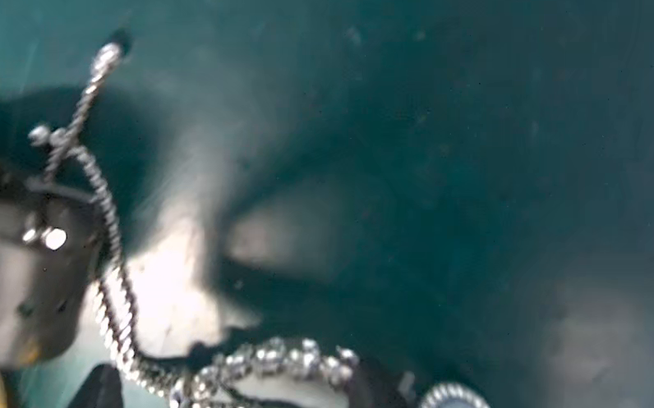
Operator: Depth estimate for pixel x=401, y=148, please.
A) 6.3 cm
B) 31.9 cm
C) 18.6 cm
D) 10.8 cm
Robot: D
Operator: Depth estimate for pixel x=267, y=252, please.
A) 11.6 cm
B) 18.4 cm
C) 29.3 cm
Robot: A
Operator: Depth estimate for pixel x=642, y=319, please.
A) 3.4 cm
B) 1.8 cm
C) 6.2 cm
D) 11.4 cm
Robot: D
